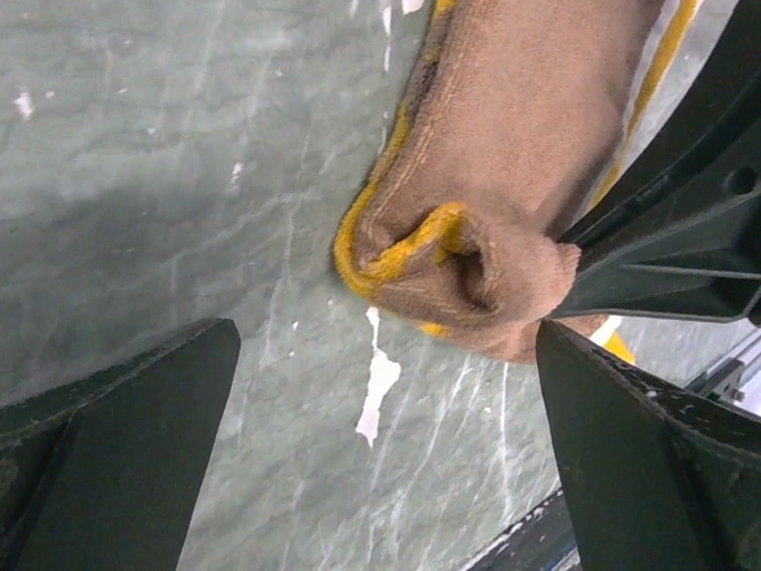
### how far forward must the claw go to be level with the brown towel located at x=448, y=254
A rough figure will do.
3 centimeters

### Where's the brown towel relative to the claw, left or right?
Right

